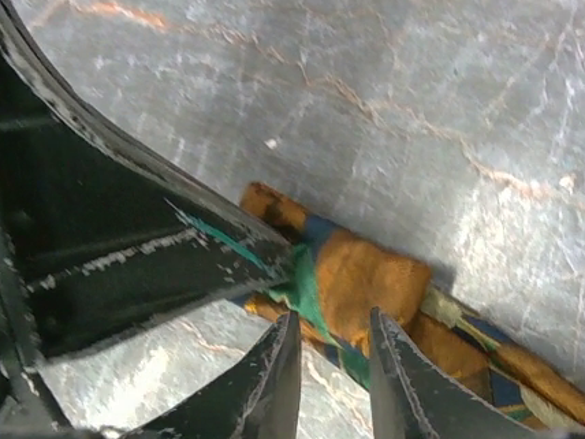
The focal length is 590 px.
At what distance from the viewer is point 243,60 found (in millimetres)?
235

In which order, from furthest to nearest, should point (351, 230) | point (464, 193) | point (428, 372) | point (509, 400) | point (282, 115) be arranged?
point (282, 115) → point (351, 230) → point (464, 193) → point (509, 400) → point (428, 372)

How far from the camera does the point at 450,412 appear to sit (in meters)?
0.081

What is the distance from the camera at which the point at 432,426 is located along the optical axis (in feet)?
0.250

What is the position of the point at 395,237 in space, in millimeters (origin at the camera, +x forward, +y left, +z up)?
(193, -34, -6)

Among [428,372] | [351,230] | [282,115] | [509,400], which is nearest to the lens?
[428,372]

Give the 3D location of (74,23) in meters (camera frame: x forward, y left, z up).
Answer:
(0.295, 0.102, 0.092)

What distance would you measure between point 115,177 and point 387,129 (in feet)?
0.297

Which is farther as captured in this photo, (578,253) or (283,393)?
(578,253)

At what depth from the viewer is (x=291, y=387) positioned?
0.115 metres

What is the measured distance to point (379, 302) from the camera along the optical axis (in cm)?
17.6

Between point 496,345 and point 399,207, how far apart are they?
5.5 cm

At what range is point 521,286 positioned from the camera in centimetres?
16.9

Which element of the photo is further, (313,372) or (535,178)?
(313,372)

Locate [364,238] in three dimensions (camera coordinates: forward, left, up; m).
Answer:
(0.186, -0.023, -0.006)

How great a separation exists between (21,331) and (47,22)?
8.27 inches

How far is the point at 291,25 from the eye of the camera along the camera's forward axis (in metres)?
0.225

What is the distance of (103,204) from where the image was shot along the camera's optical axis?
0.155 meters

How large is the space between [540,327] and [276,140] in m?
0.114

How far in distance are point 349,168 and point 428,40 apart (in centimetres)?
4.9

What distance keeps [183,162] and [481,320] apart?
0.137m

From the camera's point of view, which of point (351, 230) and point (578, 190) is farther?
point (351, 230)

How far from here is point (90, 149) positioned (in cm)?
14.9
